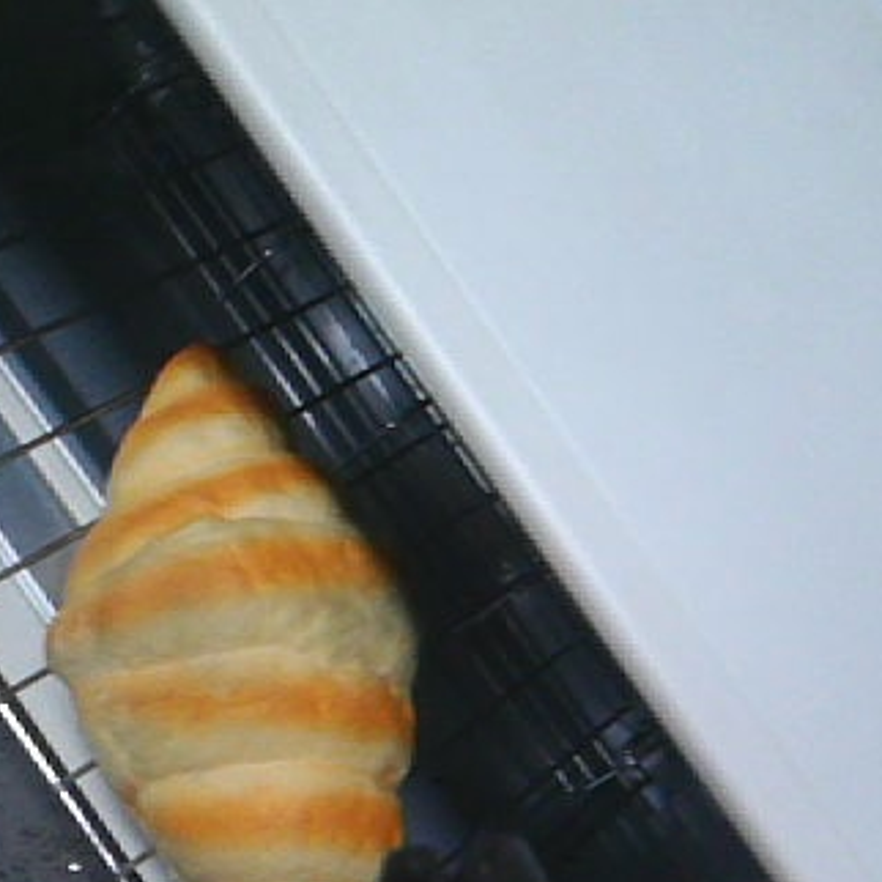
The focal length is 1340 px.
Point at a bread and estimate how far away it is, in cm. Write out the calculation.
Pixel: (228, 636)
Opposite edges: (105, 768), (394, 589)
Apparent size = sqrt((394 - 105)^2 + (768 - 589)^2) = 340 px
True size ≈ 7.0 cm
Distance from the camera = focal length * true size / apparent size = 1340 * 7.0 / 340 = 27.6 cm
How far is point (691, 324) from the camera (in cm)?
24.1
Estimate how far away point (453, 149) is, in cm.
22.5
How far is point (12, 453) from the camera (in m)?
0.338
